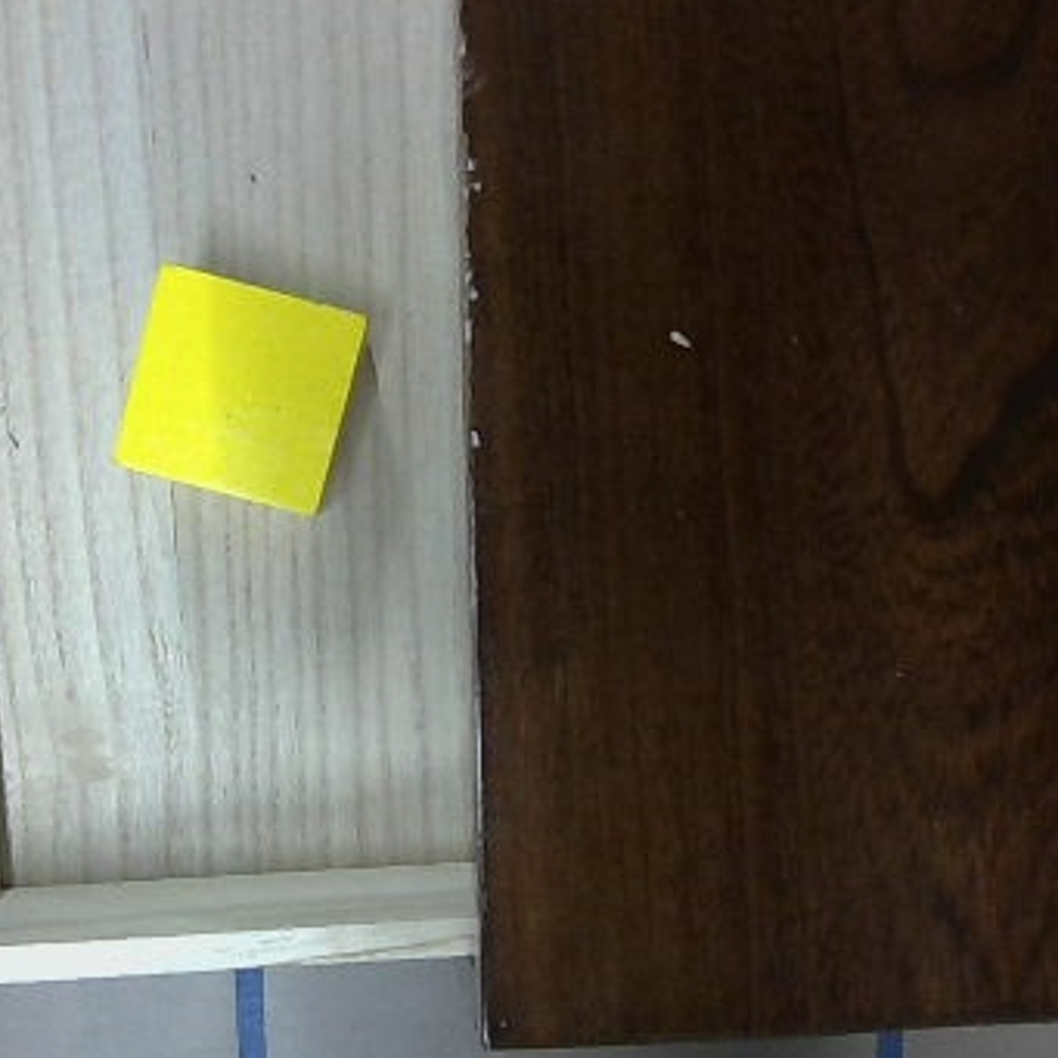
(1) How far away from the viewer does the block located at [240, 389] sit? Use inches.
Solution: 13.5 in
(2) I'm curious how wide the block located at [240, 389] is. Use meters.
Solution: 0.050 m
